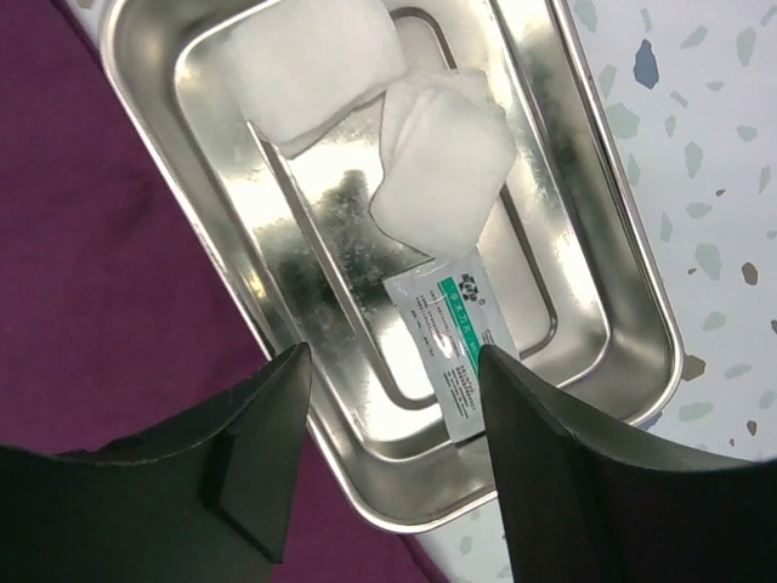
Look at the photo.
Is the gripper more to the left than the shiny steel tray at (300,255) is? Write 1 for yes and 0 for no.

0

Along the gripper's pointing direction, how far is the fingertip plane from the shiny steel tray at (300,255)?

Around 7.6 centimetres forward.

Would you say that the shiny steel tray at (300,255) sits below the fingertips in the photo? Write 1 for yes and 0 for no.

0.

